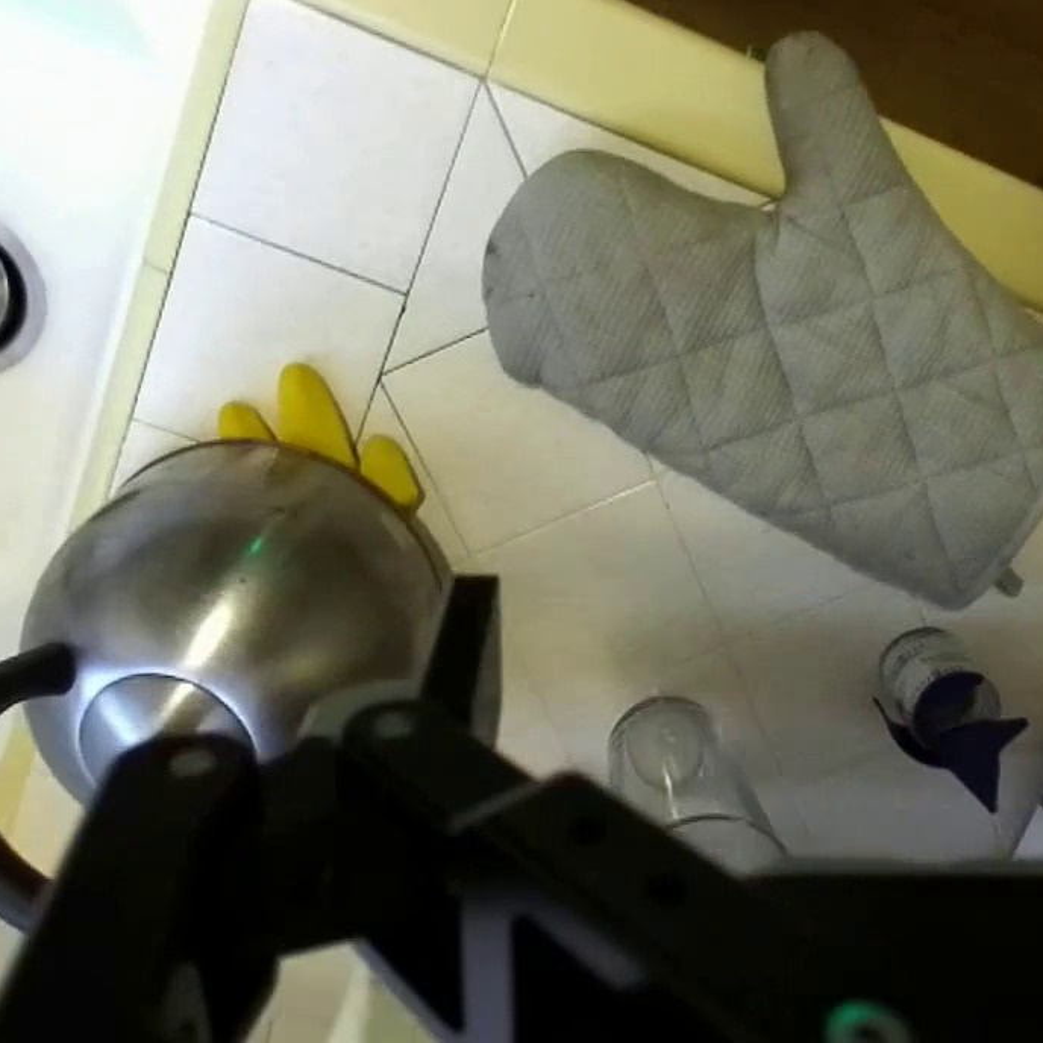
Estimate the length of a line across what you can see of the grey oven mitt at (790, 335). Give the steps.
Real span ≈ 17.8 cm
Opposite edges: (707, 484), (895, 151)
Span in the image = √((895 - 707)² + (484 - 151)²) = 382 px
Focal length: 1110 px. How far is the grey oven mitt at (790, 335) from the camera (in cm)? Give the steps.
Distance from the camera = focal length · real span / span in the image = 1110 · 17.8 / 382 = 51.7 cm
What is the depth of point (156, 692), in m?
0.452
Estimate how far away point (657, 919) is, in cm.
8.1
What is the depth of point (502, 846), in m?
0.089
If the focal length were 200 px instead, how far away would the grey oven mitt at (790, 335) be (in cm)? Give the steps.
Distance from the camera = focal length · real span / span in the image = 200 · 17.8 / 382 = 9.3 cm
